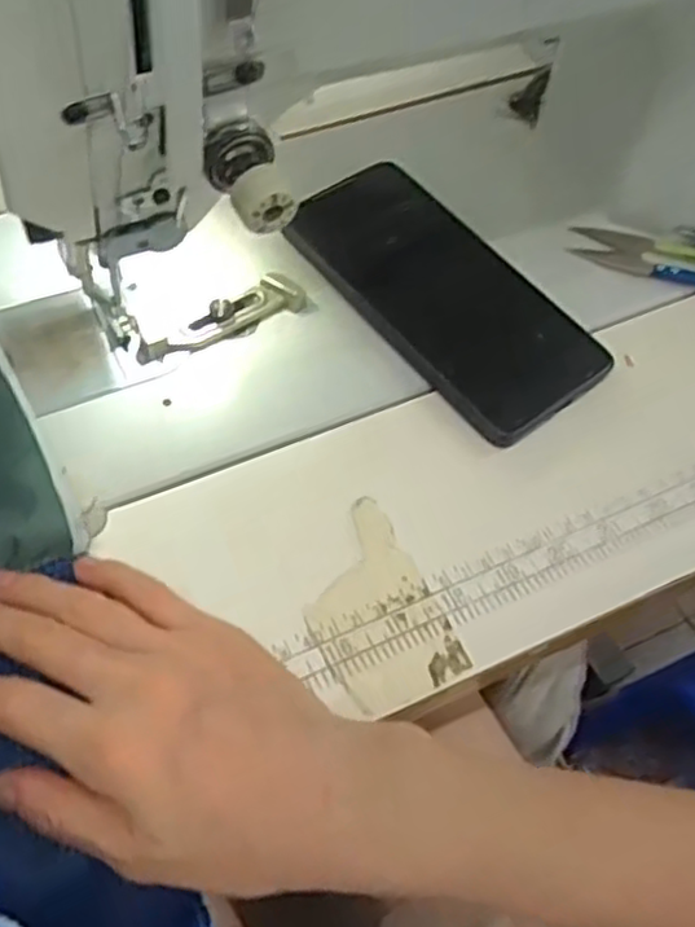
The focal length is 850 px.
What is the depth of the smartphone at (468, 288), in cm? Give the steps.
Opposite edges: (326, 187), (559, 410)
Physical size across the view ≈ 15.8 cm
Size in the image = √((559 - 326)² + (410 - 187)²) = 323 px
Distance from the camera = focal length · physical size / size in the image = 850 · 15.8 / 323 = 41.6 cm
